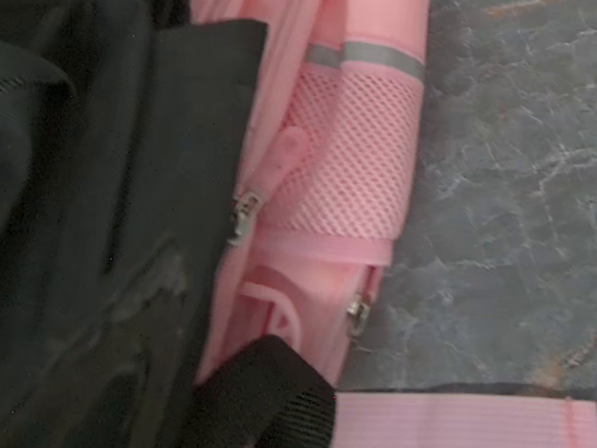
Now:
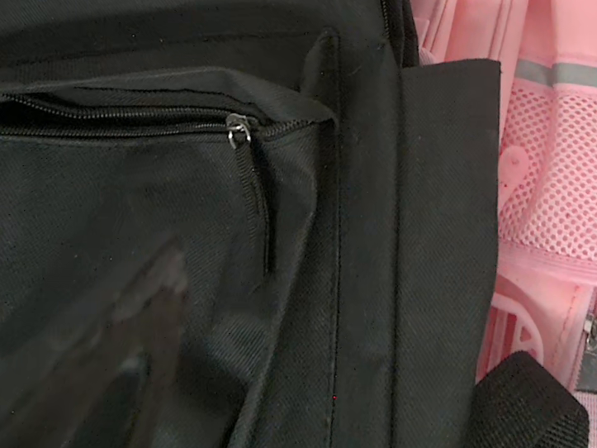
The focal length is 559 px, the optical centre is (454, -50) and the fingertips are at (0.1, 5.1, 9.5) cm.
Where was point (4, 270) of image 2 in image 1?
out of view
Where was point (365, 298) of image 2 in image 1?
[70, 272]
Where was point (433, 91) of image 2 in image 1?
[188, 51]
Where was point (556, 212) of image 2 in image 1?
[329, 190]
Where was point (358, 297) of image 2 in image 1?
[62, 271]
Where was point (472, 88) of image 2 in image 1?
[231, 47]
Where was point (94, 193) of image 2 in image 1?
out of view
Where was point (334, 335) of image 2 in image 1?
[33, 326]
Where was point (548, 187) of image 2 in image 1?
[323, 165]
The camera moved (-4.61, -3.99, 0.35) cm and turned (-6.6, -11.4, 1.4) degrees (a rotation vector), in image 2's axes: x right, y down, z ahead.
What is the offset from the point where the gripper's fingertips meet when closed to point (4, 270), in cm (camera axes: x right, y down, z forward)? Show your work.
Same point in image 1: out of view, so can't triangulate
Estimated depth ≈ 22.4 cm
Right of the camera ≈ -18.1 cm
Down from the camera ≈ 12.0 cm
From the fingertips = (right, down, depth) − fingertips = (-18.1, 12.0, 22.4) − (0.1, 5.1, 9.5) = (-18.2, 6.9, 12.9) cm
Would closing now pinch that exact spot? no
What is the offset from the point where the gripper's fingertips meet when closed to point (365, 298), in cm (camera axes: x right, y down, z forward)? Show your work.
Same point in image 1: (70, 272)
Lens distortion: small
With the camera's turn undone = (70, 272) rotated by (6.6, 11.4, -1.4) degrees = (237, 171)
Disparity in x = 237 − 365 = -128 px
Pixels from centre = 237 − 454 = -217 px
Depth = (focal length × move right − pixels from centre × move ahead) ÷ disparity = (559 × (-4.61) − (-217) × 0.35) ÷ (-128) = (-2576.99 − (-75.95)) ÷ (-128) = -2501.04 ÷ (-128) = 19.5 cm
Right of the camera ≈ -3.1 cm
Down from the camera ≈ 11.3 cm
From the fingertips = (right, down, depth) − fingertips = (-3.1, 11.3, 19.5) − (0.1, 5.1, 9.5) = (-3.2, 6.2, 10.0) cm
Would closing now pinch that exact spot? no
